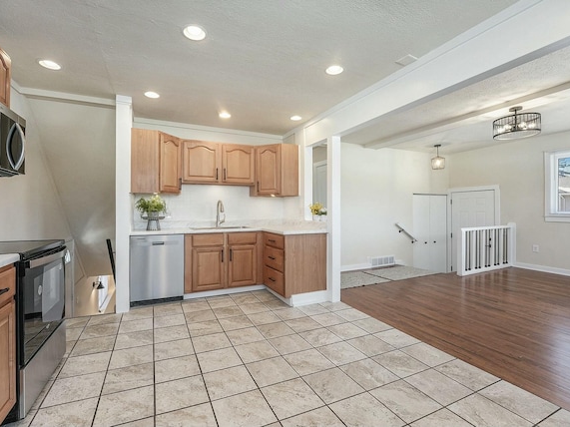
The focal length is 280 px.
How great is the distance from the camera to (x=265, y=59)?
2.48 metres

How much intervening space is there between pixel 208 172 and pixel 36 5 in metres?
2.44

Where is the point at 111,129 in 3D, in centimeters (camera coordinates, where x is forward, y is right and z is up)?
(359, -224, 109)

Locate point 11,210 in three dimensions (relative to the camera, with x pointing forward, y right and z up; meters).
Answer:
(2.75, -2.72, 0.03)

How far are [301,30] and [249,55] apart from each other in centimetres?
54

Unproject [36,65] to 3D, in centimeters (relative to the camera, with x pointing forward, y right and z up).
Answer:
(253, -228, 136)

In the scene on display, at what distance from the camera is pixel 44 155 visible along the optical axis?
11.5 feet

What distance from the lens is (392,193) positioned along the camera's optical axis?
6.19m

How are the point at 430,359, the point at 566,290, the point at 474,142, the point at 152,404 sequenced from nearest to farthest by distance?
1. the point at 152,404
2. the point at 430,359
3. the point at 566,290
4. the point at 474,142

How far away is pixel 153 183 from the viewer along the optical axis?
3.56m

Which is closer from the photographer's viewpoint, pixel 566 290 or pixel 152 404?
pixel 152 404

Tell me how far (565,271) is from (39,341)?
23.6ft

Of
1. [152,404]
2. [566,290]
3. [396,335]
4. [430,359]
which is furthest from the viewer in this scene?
[566,290]

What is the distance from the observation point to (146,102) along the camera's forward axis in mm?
3424

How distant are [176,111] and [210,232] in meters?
1.68

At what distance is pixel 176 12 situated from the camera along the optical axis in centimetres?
189

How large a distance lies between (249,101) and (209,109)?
61 cm

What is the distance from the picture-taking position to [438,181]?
6808mm

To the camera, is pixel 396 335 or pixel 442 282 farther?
pixel 442 282

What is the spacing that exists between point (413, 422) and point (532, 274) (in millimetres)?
4987

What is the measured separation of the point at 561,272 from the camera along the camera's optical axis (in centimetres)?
509

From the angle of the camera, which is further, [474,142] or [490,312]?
[474,142]

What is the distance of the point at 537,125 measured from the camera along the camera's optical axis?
3.55 m
